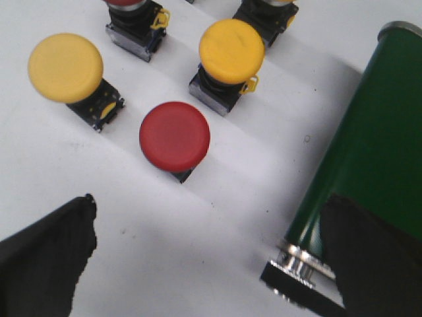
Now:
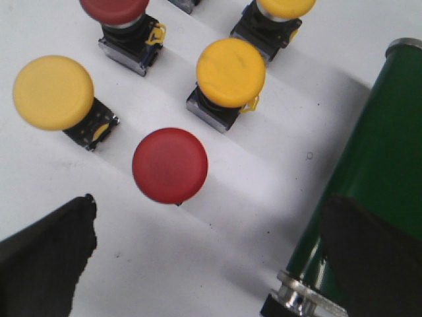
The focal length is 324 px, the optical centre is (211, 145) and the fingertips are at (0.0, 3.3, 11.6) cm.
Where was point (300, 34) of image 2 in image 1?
[297, 22]
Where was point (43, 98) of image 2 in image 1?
[56, 72]
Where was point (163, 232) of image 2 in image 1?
[166, 210]
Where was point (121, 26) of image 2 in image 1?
[128, 7]
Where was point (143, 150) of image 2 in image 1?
[149, 121]
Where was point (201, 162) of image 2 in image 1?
[203, 134]
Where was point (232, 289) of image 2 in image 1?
[232, 265]
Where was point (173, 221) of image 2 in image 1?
[176, 200]
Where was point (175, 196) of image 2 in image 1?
[179, 164]
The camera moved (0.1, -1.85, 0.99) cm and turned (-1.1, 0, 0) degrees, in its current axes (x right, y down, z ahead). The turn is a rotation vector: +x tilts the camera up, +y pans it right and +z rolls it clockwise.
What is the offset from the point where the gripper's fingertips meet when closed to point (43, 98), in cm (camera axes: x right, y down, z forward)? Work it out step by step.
In image 1: (56, 72)
Lens distortion: small
Corrected for the turn = (56, 72) rotated by (1.1, 0, 0) degrees = (55, 65)
Shift in y = 65 − 98 = -33 px
Pixels from centre = 65 − 145 = -80 px
Depth = (focal length × move down − pixels from centre × move ahead) ÷ shift = (324 × (-1.85) − (-80) × 0.99) ÷ (-33) = (-599.4 − (-79.2)) ÷ (-33) = -520.2 ÷ (-33) = 15.8 cm
Right of the camera = (x − centre x) × depth ÷ focal length = (43 − 211) × 15.8 ÷ 324 = -8.2 cm
Down from the camera = (y − centre y) × depth ÷ focal length = (98 − 145) × 15.8 ÷ 324 = -2.3 cm
From the fingertips = (right, down, depth) − fingertips = (-8.2, -2.3, 15.8) − (0.0, 3.3, 11.6) = (-8.2, -5.6, 4.2) cm
Between the fingers? no
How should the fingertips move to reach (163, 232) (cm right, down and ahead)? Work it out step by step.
In image 1: (166, 210)
Lens distortion: small
Corrected for the turn = (166, 210) rotated by (1.1, 0, 0) degrees = (166, 204)
Shift in y = 204 − 232 = -28 px
Pixels from centre = 204 − 145 = 59 px
Depth = (focal length × move down − pixels from centre × move ahead) ÷ shift = (324 × (-1.85) − 59 × 0.99) ÷ (-28) = (-599.4 − 58.41) ÷ (-28) = -657.81 ÷ (-28) = 23.5 cm
Right of the camera = (x − centre x) × depth ÷ focal length = (163 − 211) × 23.5 ÷ 324 = -3.5 cm
Down from the camera = (y − centre y) × depth ÷ focal length = (232 − 145) × 23.5 ÷ 324 = 6.3 cm
From the fingertips = (right, down, depth) − fingertips = (-3.5, 6.3, 23.5) − (0.0, 3.3, 11.6) = (-3.5, 3.0, 11.9) cm
Between the fingers? no
